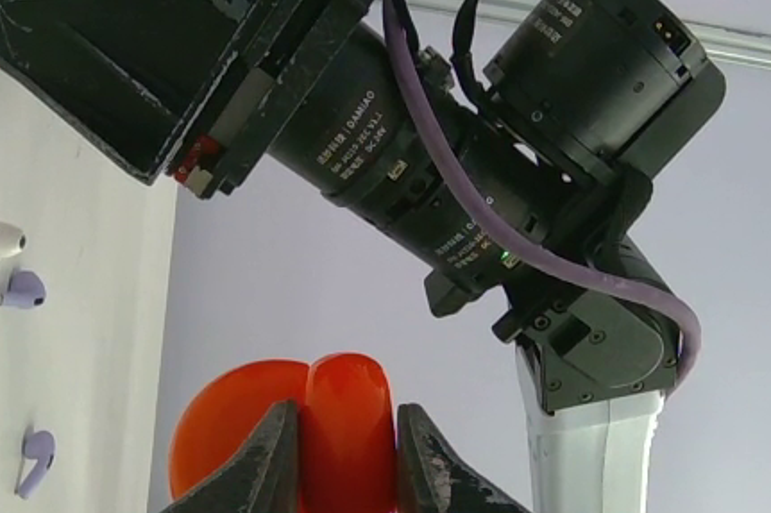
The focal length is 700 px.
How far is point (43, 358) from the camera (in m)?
0.354
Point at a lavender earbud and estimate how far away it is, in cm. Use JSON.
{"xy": [38, 449], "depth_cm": 33.5}
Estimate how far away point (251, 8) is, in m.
0.203
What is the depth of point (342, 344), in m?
0.854
